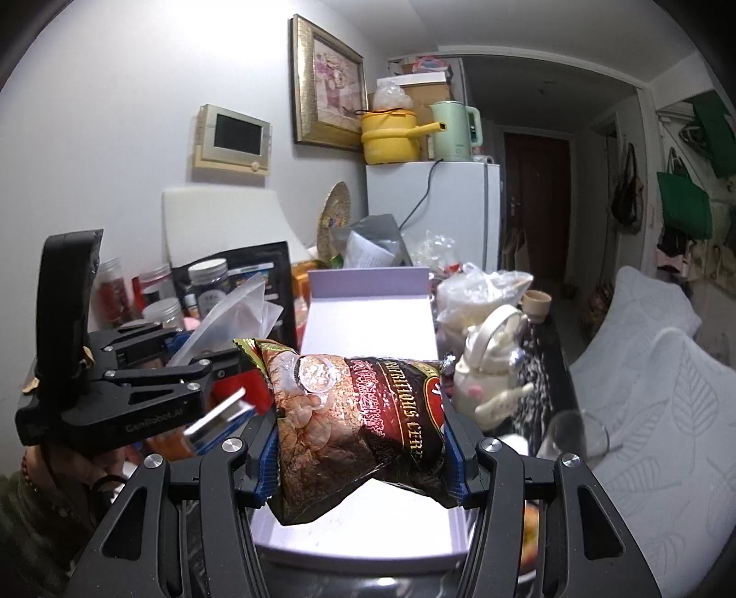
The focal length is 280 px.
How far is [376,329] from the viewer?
1.567 ft

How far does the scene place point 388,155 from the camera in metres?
0.913

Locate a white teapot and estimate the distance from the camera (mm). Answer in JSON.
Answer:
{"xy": [493, 367], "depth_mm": 340}

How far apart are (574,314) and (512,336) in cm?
281.0

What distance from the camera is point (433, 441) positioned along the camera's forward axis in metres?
0.088

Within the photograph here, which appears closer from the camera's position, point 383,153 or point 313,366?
point 313,366

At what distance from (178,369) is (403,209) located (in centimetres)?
99.9

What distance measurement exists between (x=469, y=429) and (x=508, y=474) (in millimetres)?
24

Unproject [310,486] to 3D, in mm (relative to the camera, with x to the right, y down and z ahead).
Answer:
(-17, 57, 80)

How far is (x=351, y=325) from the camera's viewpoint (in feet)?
1.598

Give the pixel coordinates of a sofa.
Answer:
(643, 367)

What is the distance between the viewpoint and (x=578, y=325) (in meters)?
2.112

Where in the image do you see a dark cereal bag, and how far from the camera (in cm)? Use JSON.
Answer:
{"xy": [358, 414], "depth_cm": 8.9}

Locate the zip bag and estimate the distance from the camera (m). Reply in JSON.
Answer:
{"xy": [230, 313], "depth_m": 0.164}

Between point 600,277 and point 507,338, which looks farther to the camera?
point 600,277

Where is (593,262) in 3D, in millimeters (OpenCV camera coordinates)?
(2519, -559, 2292)

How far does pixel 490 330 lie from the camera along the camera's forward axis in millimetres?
321

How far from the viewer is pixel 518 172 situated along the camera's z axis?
286.0cm

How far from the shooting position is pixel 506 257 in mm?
973

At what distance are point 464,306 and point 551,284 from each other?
349.5 cm

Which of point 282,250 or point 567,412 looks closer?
point 567,412
